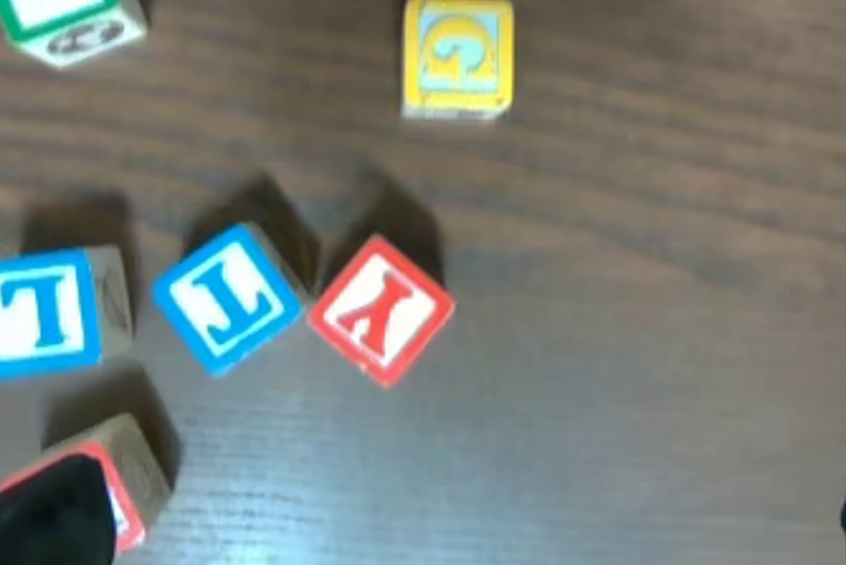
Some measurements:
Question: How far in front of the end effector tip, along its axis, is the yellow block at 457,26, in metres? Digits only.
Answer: 0.16

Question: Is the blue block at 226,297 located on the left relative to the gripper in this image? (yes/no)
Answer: yes

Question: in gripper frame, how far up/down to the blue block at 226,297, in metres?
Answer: 0.04 down

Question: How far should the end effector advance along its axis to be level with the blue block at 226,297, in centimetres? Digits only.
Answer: 12

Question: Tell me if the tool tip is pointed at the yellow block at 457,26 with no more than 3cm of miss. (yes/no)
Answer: yes

